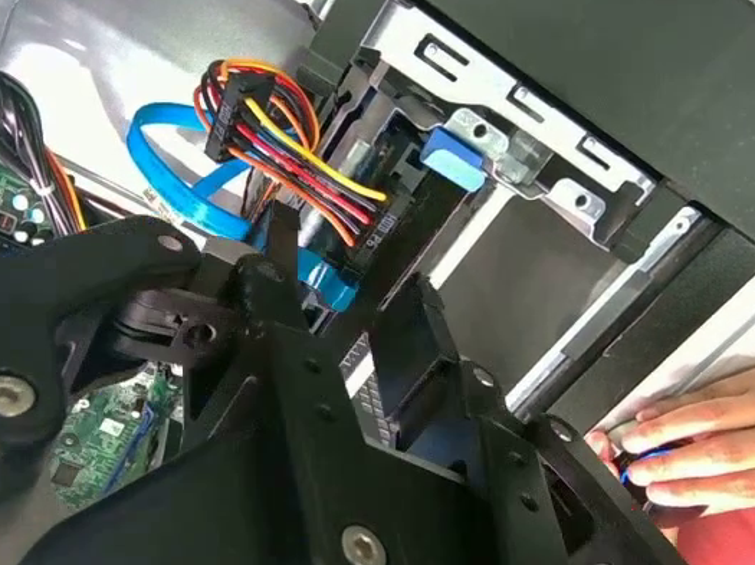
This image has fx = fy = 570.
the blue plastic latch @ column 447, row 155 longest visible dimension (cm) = 2
